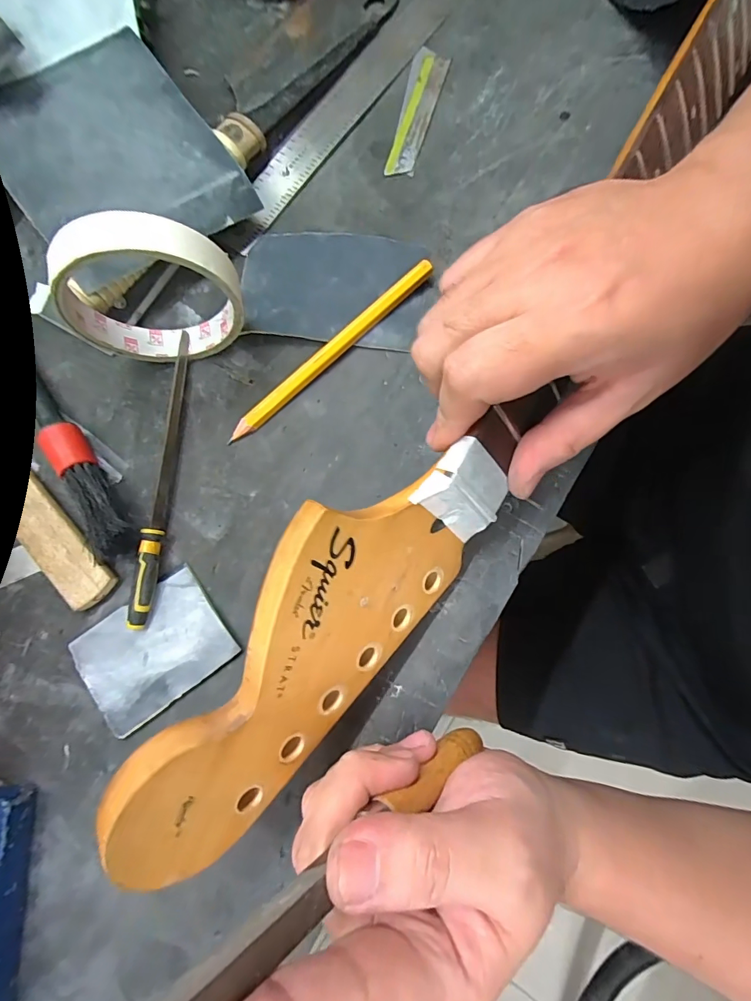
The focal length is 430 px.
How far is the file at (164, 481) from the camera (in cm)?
23.7
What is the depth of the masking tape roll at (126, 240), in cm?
21.1
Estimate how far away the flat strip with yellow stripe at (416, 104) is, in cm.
28.5
